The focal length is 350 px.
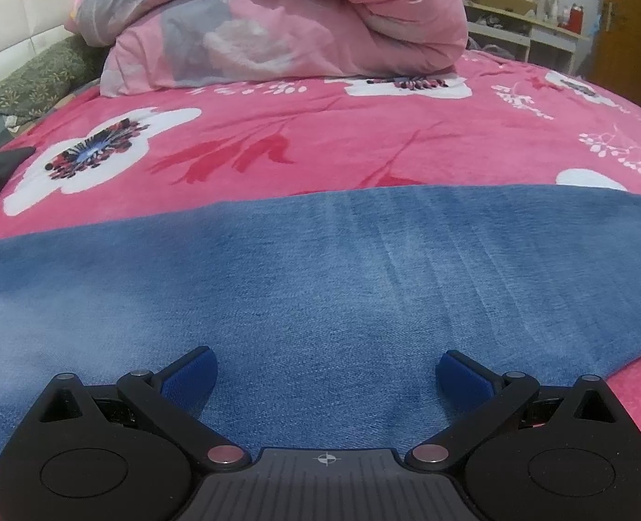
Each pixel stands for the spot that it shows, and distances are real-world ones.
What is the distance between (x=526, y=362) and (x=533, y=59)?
1992 mm

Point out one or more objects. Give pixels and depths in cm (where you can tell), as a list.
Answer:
- pink flowered blanket (327, 130): 32.6 cm
- green pillow (36, 79)
- rolled pink quilt (281, 28): 42.7 cm

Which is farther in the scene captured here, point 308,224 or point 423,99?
point 423,99

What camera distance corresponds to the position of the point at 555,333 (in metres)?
0.146

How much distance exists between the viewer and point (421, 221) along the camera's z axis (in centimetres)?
20.0

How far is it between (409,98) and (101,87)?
0.572m

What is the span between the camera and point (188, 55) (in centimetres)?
46.0

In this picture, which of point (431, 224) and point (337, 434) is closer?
point (337, 434)

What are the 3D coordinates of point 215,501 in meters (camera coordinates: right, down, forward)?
(-0.018, 0.040, 0.046)

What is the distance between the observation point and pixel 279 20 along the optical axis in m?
0.420

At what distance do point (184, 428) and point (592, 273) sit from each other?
0.773ft

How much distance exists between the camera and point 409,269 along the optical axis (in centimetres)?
17.7

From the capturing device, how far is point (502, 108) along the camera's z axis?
0.398 metres

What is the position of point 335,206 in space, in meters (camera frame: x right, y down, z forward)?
(0.009, -0.033, 0.210)

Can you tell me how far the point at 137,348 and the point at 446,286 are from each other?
0.156 metres

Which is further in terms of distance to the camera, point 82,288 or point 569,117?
point 569,117

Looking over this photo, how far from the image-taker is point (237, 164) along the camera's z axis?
0.938 ft

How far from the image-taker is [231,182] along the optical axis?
10.45 inches
